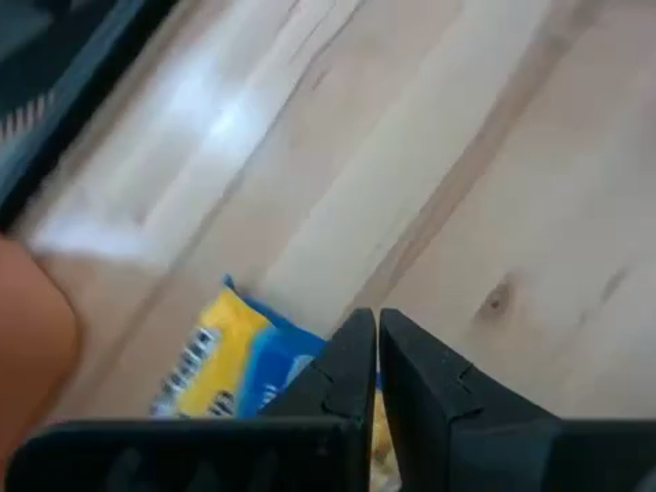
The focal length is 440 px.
please estimate depth for the surface at (440, 463)

0.060 m

Quick one: the surface at (561, 372) or the surface at (615, 51), which is farther out from the camera?

the surface at (615, 51)

When you look at this photo, can you tell me which of the two, the surface at (194, 309) or the surface at (269, 386), is positioned farther away from the camera that took it?

the surface at (194, 309)

